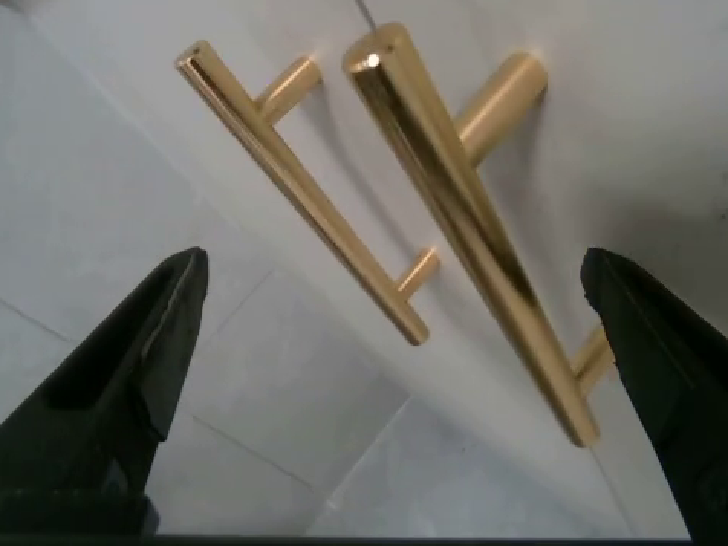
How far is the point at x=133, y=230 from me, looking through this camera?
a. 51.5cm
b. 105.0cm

a

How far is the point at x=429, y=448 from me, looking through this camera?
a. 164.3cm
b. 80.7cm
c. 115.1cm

b

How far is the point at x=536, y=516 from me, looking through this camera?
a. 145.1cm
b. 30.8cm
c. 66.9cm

c

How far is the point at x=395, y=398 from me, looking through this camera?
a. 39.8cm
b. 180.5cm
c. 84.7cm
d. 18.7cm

c

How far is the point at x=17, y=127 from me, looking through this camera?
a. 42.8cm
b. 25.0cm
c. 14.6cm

a

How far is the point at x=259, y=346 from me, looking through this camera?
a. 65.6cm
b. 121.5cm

a

